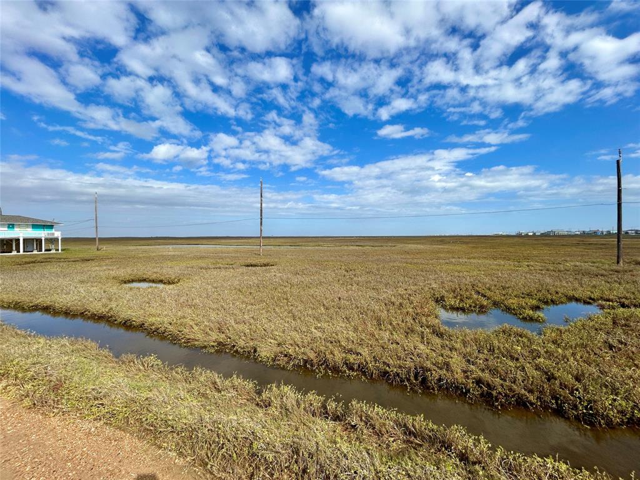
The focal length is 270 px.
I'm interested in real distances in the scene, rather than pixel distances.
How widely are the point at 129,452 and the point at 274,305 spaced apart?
8928mm

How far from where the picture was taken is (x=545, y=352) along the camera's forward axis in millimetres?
7762

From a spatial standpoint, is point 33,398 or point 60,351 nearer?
point 33,398

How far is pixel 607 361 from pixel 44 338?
16909 millimetres

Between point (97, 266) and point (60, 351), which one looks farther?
point (97, 266)

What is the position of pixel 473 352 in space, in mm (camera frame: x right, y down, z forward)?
(4466, 3266, 7797)

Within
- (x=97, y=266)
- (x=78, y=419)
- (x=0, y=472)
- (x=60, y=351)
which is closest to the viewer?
(x=0, y=472)

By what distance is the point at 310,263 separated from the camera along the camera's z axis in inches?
1232

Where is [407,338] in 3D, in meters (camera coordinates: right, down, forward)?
(2.99, 3.35, 9.12)

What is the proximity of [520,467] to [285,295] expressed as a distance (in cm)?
1203

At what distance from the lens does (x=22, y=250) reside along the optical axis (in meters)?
42.8

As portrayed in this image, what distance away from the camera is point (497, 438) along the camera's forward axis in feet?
16.3

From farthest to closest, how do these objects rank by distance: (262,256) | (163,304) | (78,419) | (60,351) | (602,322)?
(262,256), (163,304), (602,322), (60,351), (78,419)

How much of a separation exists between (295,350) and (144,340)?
5975 millimetres

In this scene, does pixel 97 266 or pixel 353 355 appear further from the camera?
pixel 97 266

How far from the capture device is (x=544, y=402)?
586 centimetres

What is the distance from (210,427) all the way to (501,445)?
203 inches

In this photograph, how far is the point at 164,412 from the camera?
4859 millimetres

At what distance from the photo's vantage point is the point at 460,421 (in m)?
5.46

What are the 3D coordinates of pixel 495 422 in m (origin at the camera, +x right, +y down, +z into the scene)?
(3.57, 3.71, 5.45)

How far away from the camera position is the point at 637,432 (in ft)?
16.8

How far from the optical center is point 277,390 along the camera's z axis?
604 centimetres

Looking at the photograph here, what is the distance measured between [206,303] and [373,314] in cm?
799
